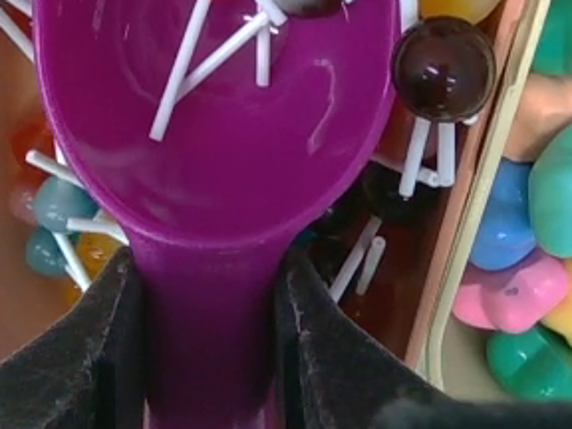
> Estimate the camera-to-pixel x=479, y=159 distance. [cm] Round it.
13 centimeters.
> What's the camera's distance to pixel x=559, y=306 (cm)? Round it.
17 centimeters.
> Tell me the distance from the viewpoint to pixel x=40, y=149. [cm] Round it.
17 centimeters.
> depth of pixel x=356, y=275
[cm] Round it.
16 centimeters.
